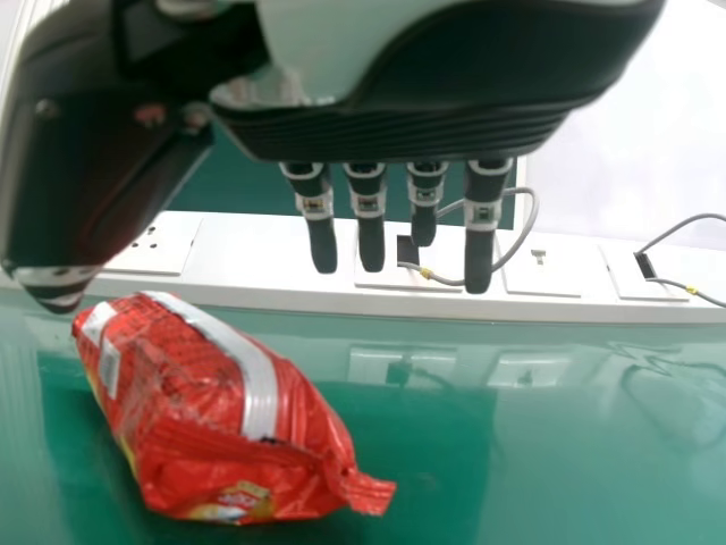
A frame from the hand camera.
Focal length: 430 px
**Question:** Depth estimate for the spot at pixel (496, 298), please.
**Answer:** Depth: 40.8 centimeters.

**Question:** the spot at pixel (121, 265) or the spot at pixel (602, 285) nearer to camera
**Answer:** The spot at pixel (121, 265) is the nearer one.

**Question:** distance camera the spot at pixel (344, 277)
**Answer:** I'd estimate 40.0 centimeters.

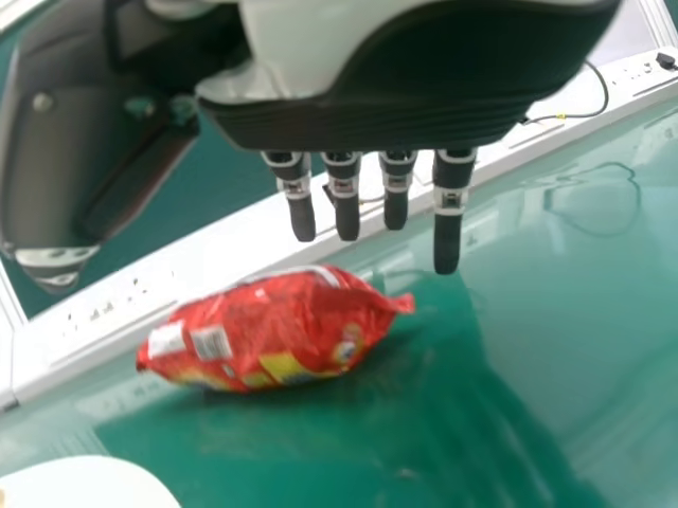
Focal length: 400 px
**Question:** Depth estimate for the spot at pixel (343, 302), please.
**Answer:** Depth: 16.8 centimeters.

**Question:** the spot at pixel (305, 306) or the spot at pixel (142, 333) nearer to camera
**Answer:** The spot at pixel (305, 306) is the nearer one.

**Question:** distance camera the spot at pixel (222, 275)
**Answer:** I'd estimate 44.0 centimeters.

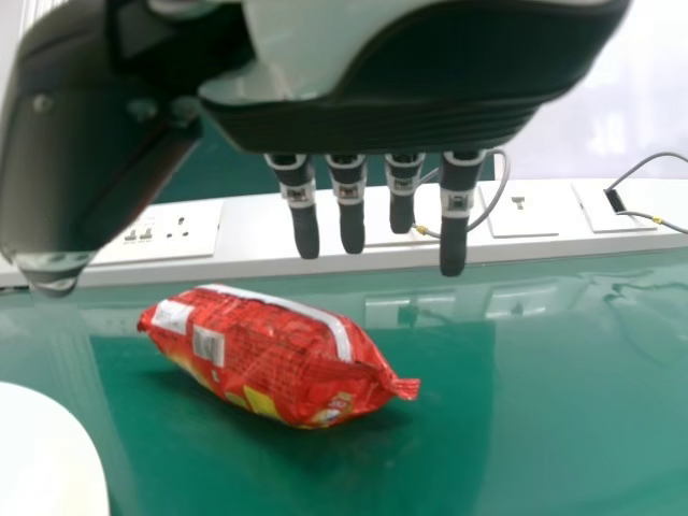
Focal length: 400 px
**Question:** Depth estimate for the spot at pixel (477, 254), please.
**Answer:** Depth: 44.8 centimeters.

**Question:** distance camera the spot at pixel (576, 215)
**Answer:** I'd estimate 48.5 centimeters.

